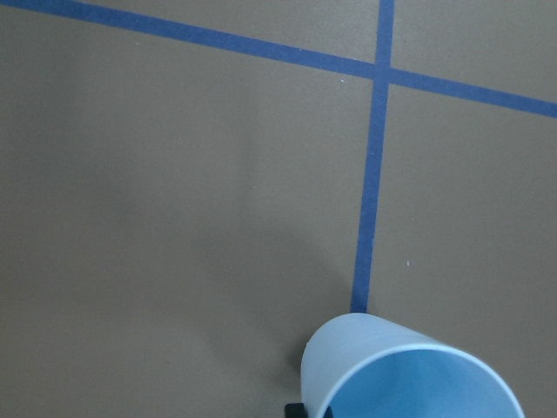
the spot at (73, 156) depth (from camera): 209 mm
camera depth of the spot at (251, 306): 220 mm
measured depth of the spot at (407, 270): 239 mm
the spot at (59, 237) depth from viewpoint: 205 mm
the spot at (411, 203) z distance from camera: 242 mm
the spot at (411, 58) distance from lens: 250 mm
